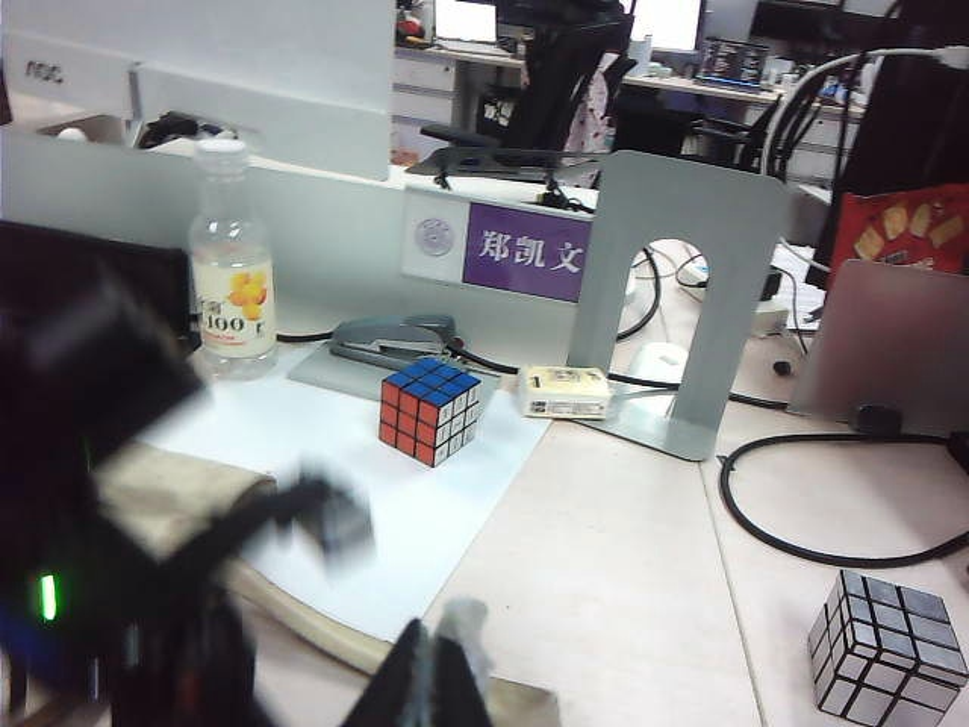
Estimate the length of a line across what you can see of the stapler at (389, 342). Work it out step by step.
True size: about 12.4 cm
Edges: (329, 346), (451, 339)
Size in pixels = sqrt((451 - 329)^2 + (346 - 339)^2) = 122 px
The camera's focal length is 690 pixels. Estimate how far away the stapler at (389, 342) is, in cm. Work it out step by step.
Distance from the camera = focal length * true size / size in pixels = 690 * 12.4 / 122 = 70.1 cm
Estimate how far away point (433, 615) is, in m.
0.414
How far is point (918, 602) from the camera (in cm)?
38.7
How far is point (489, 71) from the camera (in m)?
3.767
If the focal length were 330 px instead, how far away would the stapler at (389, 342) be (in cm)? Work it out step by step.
Distance from the camera = focal length * true size / size in pixels = 330 * 12.4 / 122 = 33.5 cm
